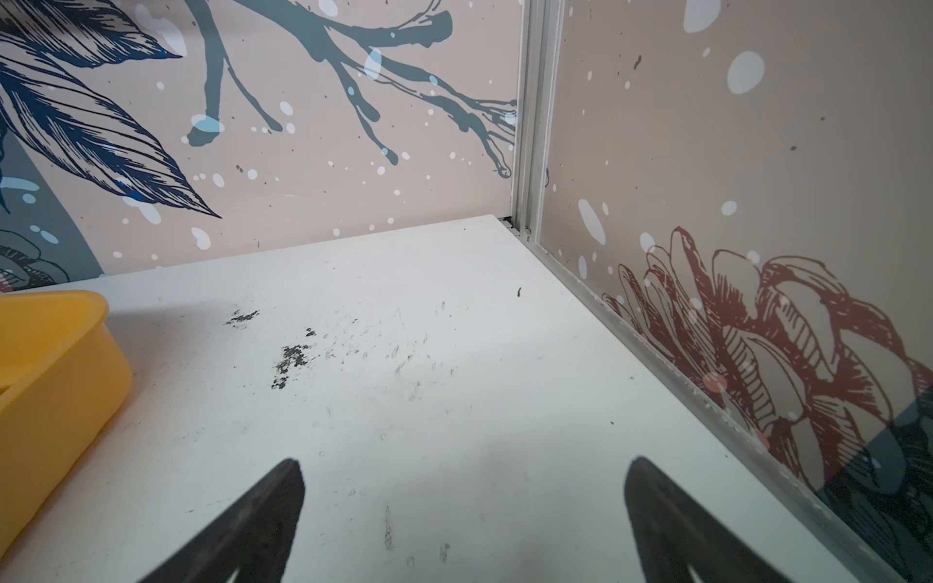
[request] How far is it, along the gripper's heading, from the fingertips to the plastic bin seen at [85, 387], in millimetres? Digits only.
[reply] 93
[request] How far is the plastic bin seen at [85, 387] displaced sideways from the gripper fingers, in millimetres? Digits only. Use signs: + is right.
[reply] -240
